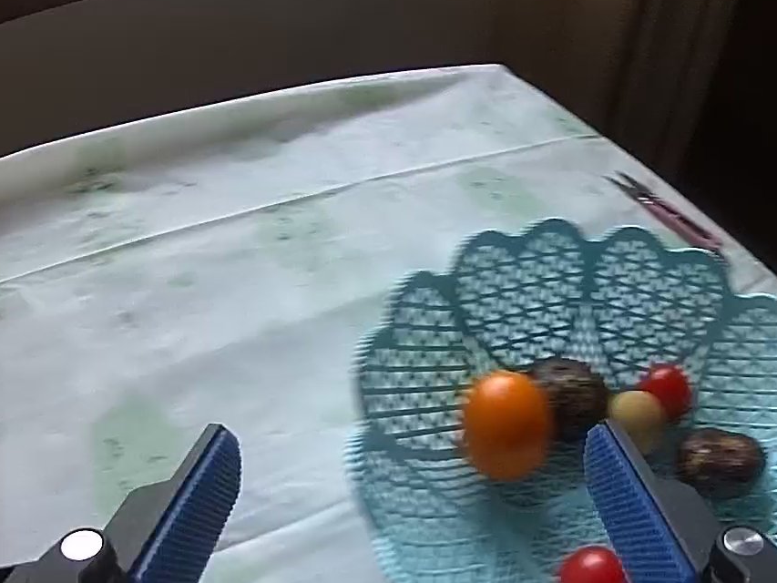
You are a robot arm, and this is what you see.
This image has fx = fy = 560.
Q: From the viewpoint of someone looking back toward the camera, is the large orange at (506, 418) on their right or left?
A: left
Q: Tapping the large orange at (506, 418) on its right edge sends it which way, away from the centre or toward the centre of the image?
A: toward the centre
